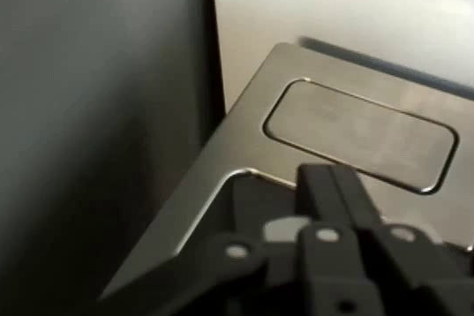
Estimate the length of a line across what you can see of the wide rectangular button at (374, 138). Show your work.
Actual span ~ 6.4 cm
Edge pixels: (278, 102), (447, 165)
Span in pixels = sqrt((447 - 278)**2 + (165 - 102)**2) = 180 px
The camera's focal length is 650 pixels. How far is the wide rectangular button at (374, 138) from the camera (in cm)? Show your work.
Depth = focal length * actual span / span in pixels = 650 * 6.4 / 180 = 23.1 cm
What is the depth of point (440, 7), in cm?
23.2
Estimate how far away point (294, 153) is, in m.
0.231
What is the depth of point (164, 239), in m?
0.214
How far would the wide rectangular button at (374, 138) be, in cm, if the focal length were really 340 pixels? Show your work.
Depth = focal length * actual span / span in pixels = 340 * 6.4 / 180 = 12.1 cm
